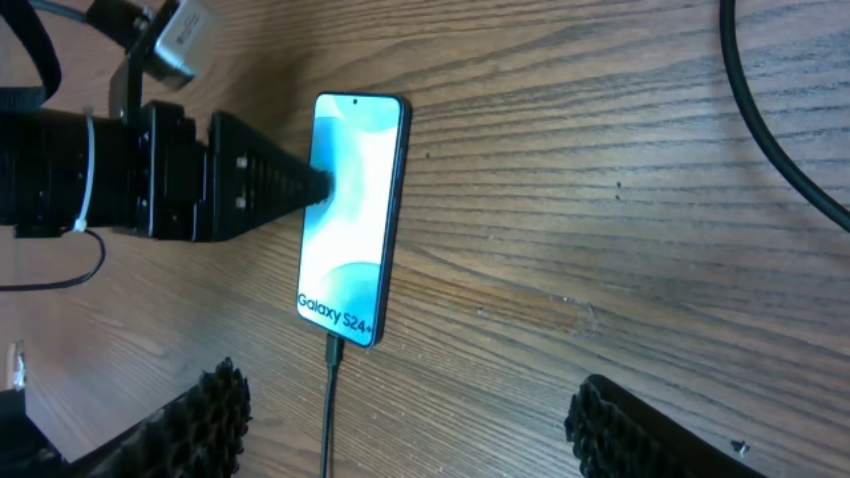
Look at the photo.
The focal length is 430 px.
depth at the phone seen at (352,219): 276 mm.
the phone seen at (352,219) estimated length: 157 mm.
